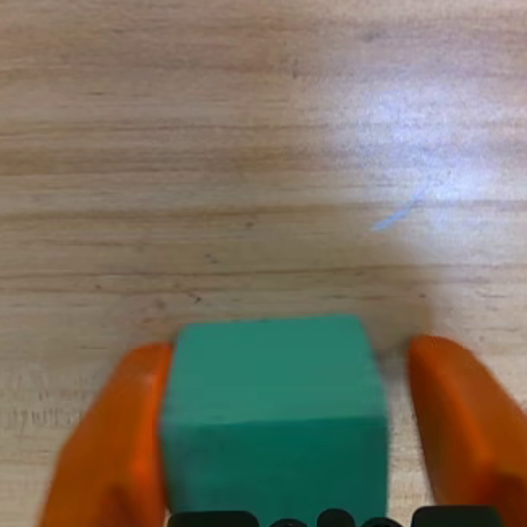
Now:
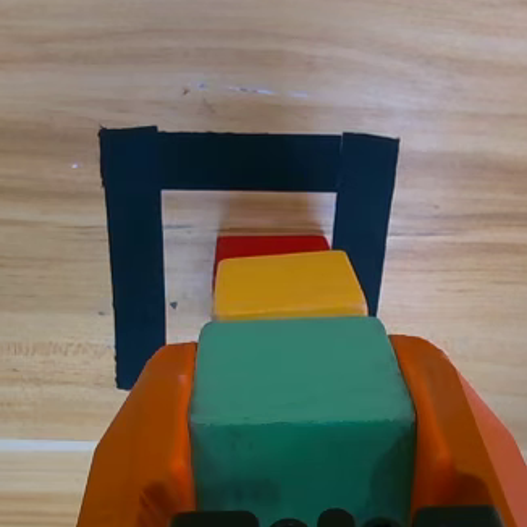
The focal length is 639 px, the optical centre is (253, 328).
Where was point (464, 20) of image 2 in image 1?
out of view
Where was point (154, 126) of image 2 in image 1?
out of view
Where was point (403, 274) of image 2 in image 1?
out of view
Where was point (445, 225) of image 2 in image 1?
out of view
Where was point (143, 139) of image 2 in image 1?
out of view
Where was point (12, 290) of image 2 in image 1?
[485, 320]
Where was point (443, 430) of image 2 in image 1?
on the gripper
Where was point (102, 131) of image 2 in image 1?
out of view
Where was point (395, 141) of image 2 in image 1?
out of view
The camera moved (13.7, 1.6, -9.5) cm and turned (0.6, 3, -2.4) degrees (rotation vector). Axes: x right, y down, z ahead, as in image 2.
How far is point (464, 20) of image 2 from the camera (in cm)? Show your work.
Same point in image 1: out of view, so can't triangulate
Depth by eye ≈ 20.2 cm
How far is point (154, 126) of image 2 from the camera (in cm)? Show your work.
Same point in image 1: out of view, so can't triangulate
Depth by eye ≈ 21.6 cm
